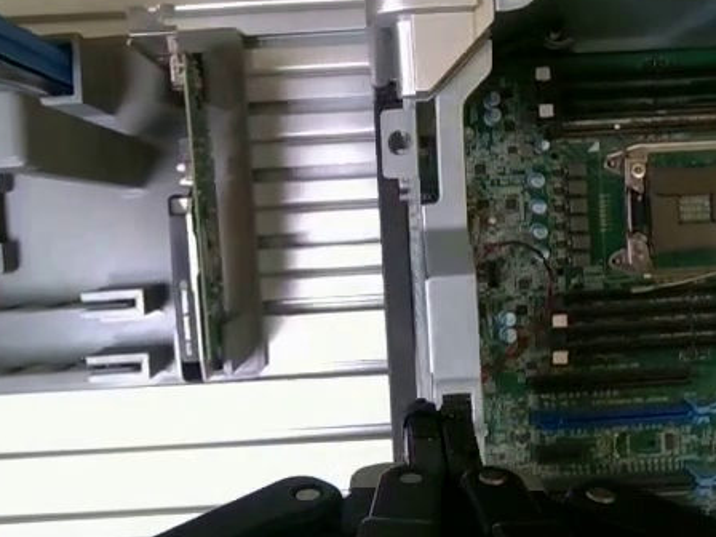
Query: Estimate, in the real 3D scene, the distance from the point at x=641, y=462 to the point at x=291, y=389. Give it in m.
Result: roughly 0.209 meters
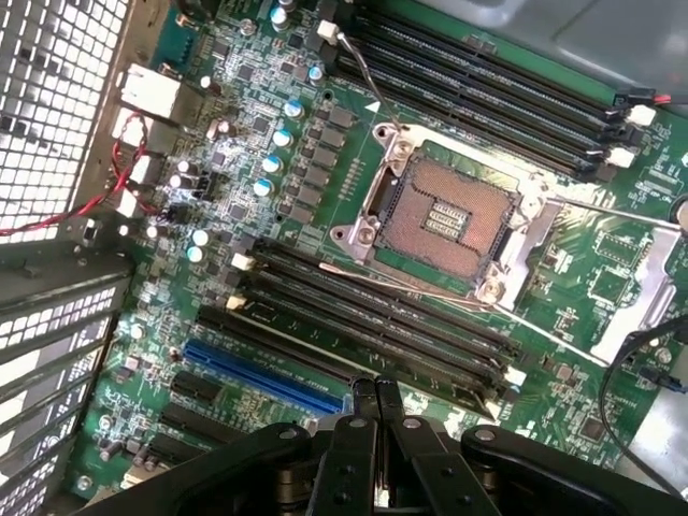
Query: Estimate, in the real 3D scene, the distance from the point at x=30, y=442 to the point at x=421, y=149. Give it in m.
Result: roughly 0.237 meters
